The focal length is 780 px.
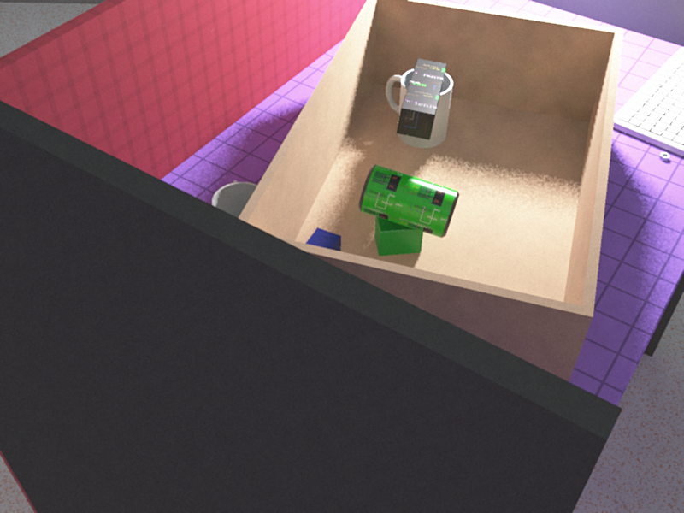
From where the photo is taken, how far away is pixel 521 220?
113.6 centimetres

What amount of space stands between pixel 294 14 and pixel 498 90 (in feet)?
1.212

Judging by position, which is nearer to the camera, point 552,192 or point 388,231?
point 388,231

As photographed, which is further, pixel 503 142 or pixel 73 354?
pixel 503 142

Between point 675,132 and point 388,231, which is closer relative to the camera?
point 388,231

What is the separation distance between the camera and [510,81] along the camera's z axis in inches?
51.08

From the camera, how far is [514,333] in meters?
0.842

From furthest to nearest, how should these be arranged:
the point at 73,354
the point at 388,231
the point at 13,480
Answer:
the point at 13,480
the point at 388,231
the point at 73,354

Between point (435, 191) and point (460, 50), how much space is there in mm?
384

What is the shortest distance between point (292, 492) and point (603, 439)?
0.310 metres

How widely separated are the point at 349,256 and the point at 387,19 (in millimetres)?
591

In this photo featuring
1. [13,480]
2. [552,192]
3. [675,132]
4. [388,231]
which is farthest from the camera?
[13,480]

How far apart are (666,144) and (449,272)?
468 millimetres

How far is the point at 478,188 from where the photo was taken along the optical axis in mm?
1184

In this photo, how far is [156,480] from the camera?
78.8 centimetres

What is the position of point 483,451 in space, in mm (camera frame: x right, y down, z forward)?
(75, 103, 410)

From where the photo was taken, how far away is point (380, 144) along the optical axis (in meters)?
1.258

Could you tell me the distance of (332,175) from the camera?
1.202 m

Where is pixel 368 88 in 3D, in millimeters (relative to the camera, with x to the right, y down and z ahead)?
(45, -291, 1345)

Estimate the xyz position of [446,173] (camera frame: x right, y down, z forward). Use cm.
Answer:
(16.3, -13.0, 120.9)

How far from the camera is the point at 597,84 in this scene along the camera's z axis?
1.254 metres

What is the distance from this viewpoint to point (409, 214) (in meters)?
1.009

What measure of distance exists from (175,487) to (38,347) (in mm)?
191
